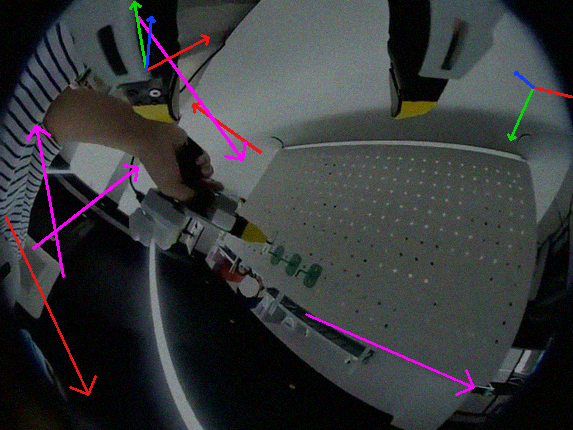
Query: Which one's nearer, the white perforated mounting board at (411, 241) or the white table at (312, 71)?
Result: the white perforated mounting board
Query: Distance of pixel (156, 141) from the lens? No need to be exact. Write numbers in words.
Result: eighteen centimetres
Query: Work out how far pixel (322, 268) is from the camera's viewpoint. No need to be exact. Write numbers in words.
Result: thirty-one centimetres
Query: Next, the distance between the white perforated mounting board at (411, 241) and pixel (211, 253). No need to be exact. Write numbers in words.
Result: five hundred twenty-four centimetres
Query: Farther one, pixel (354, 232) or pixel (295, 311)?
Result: pixel (295, 311)
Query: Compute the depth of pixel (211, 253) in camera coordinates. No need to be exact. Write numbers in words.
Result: four hundred eighty-two centimetres
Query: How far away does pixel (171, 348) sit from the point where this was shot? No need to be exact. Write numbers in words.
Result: one hundred sixty centimetres
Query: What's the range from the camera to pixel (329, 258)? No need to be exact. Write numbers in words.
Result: thirty-one centimetres
